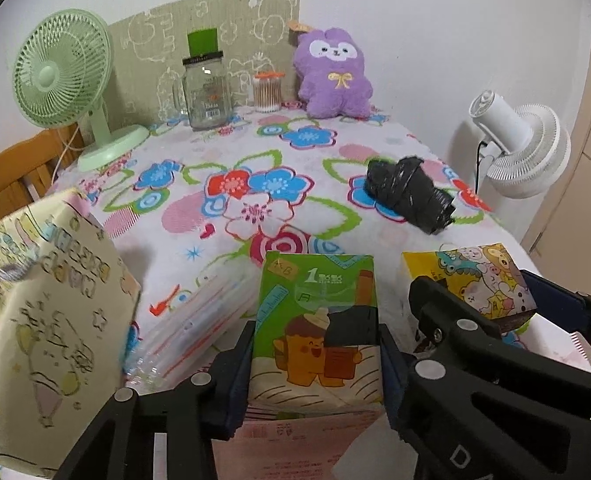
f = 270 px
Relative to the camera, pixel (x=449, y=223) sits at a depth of 210 millimeters.
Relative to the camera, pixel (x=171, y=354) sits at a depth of 129 millimeters.
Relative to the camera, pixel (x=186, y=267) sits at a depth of 204 millimeters.
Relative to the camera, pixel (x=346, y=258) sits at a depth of 126 millimeters.
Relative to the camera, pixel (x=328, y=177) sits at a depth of 292 millimeters.
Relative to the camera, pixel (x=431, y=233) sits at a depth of 220 millimeters.
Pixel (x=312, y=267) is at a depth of 122 millimeters.
